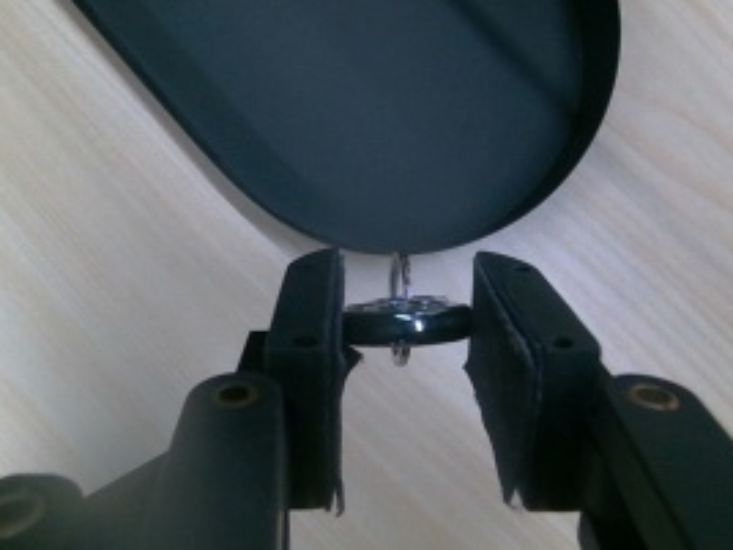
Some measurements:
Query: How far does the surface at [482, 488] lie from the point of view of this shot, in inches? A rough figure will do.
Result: About 9in
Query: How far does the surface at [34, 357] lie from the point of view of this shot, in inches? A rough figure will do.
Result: About 9in
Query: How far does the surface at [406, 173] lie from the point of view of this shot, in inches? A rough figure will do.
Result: About 9in
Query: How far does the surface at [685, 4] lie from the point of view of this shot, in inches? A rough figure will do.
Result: About 9in
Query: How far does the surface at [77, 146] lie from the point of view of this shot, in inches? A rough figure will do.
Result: About 9in
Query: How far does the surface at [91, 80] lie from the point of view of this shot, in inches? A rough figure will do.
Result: About 9in
